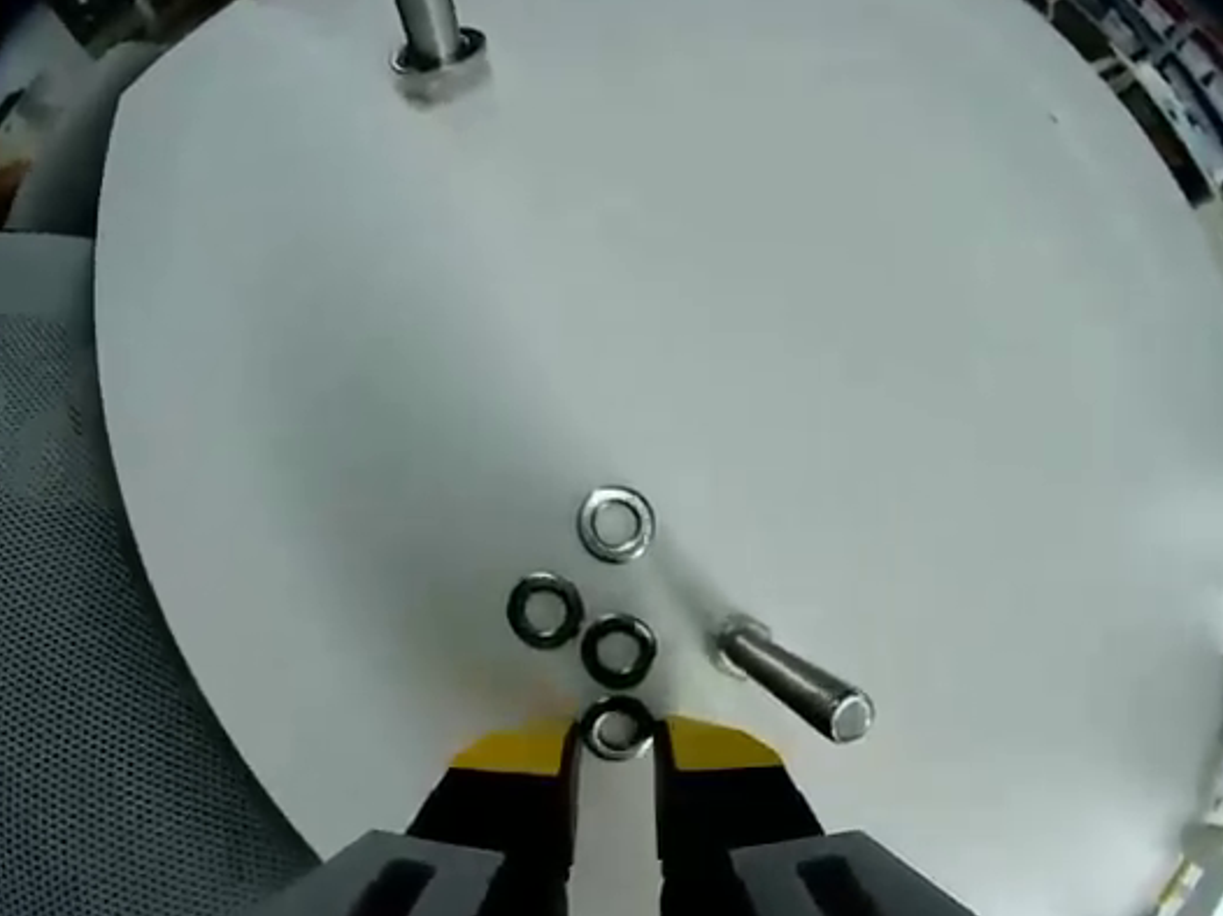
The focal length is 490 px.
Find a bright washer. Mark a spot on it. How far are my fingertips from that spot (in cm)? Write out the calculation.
Where the fingertips would meet: pixel (636, 705), depth ≈ 12.8 cm
Bright washer: pixel (617, 524), depth ≈ 12.5 cm
Forward = object depth - fingertip depth = 12.5 - 12.8 = -0.3 cm
Right of the fingertips ≈ -0.6 cm
Down from the fingertips ≈ -5.0 cm
Straight-line distance = √(forward² + right² + down²) = √((-0.3)² + (-0.6)² + (-5.0)²) = 5.0 cm
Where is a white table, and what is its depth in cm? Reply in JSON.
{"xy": [933, 298], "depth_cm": 13.2}
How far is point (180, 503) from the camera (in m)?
0.121
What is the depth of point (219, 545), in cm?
12.0
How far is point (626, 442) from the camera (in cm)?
12.6
